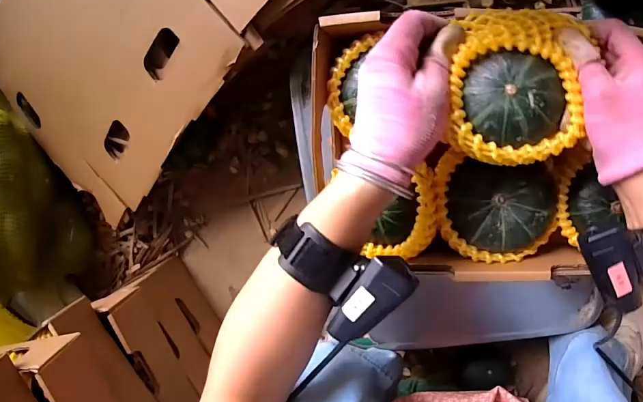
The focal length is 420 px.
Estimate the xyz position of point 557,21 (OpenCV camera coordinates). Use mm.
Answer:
(148, -129, 232)

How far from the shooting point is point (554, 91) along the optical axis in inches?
9.51

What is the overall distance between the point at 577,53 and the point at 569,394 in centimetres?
32.6

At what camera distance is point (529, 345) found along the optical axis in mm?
503

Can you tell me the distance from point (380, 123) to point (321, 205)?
0.065m

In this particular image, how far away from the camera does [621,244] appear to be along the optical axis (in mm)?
225

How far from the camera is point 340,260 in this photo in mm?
278

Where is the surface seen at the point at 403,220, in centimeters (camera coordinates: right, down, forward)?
(6.8, 1.6, 34.3)

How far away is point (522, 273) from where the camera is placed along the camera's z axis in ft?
1.034

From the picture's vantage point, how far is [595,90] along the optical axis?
0.706ft

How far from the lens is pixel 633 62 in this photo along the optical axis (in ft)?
0.688

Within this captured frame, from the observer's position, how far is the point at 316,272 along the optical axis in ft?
0.894

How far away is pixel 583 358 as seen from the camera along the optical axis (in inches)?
12.81

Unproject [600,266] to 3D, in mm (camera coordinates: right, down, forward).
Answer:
(185, 40, 233)
